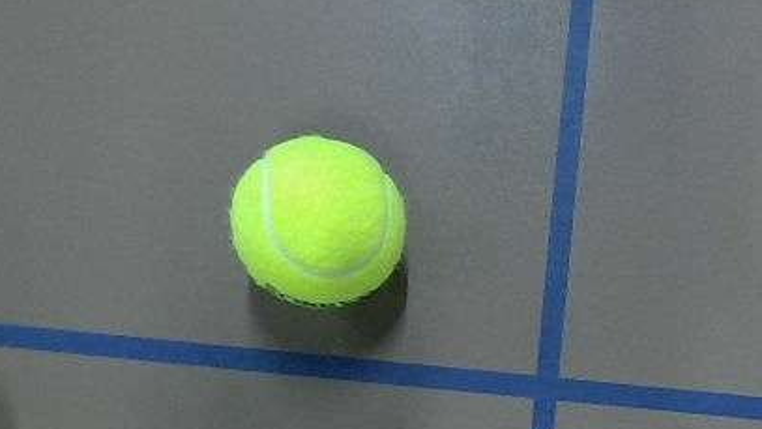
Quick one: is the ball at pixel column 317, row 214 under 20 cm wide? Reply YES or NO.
YES.
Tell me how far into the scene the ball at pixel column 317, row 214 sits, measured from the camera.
0.321 m.
